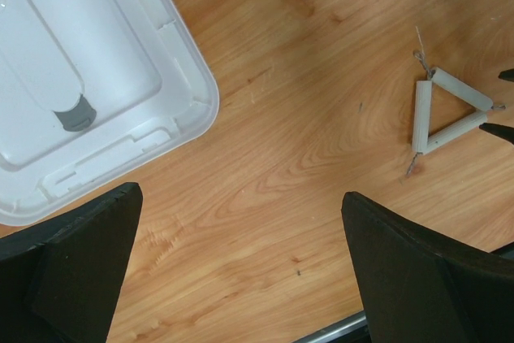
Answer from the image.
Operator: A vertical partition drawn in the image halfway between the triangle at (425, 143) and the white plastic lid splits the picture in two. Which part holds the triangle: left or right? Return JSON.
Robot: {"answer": "right"}
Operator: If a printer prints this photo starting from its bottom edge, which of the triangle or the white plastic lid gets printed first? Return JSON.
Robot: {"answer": "the triangle"}
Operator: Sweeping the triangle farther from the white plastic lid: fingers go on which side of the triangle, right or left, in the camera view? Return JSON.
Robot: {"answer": "left"}
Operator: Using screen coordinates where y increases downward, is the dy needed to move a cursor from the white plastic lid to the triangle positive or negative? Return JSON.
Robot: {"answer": "positive"}
